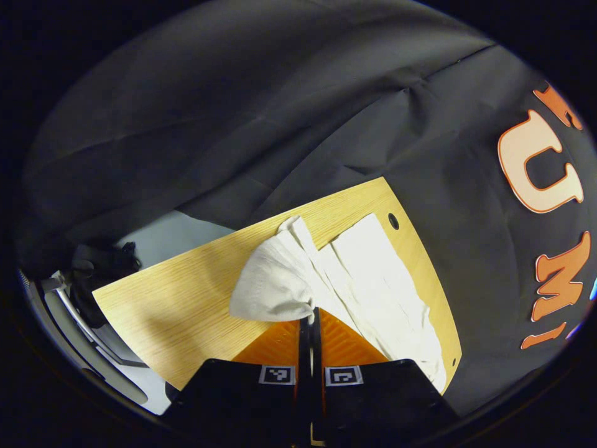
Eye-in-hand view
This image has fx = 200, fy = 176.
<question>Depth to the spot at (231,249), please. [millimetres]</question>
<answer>That's 241 millimetres.</answer>
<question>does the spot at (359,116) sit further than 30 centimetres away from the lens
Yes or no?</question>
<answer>Yes.</answer>
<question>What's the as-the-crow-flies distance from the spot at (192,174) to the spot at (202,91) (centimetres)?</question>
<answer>35.0 centimetres or so.</answer>
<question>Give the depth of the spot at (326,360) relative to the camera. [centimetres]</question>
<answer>Somewhere near 7.2 centimetres.</answer>
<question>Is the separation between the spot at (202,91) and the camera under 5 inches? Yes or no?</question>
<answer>No.</answer>
